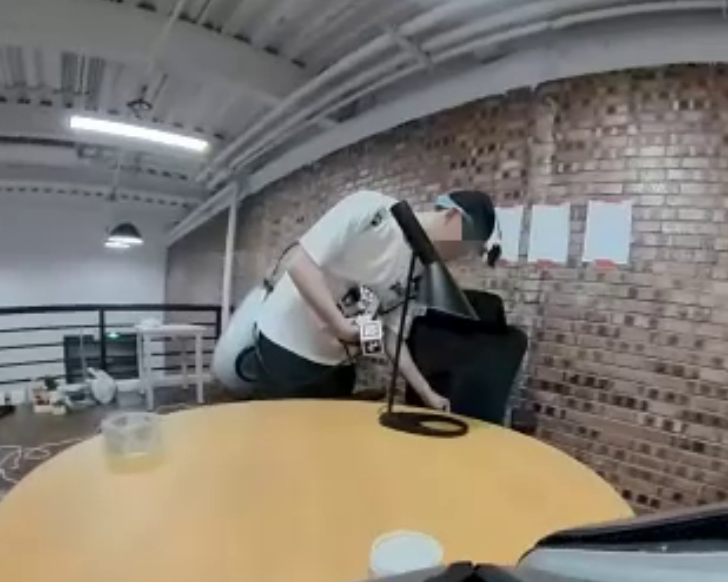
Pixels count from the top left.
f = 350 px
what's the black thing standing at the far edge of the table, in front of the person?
It's a black desk lamp.
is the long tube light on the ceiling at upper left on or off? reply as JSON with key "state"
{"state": "on"}
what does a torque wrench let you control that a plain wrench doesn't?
It lets you tighten a fastener to a specific torque.
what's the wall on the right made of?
Brick
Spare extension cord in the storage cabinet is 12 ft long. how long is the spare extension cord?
The spare extension cord is 12 ft long.
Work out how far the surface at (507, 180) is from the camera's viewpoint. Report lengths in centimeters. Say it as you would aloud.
One hundred ninety-five centimetres.
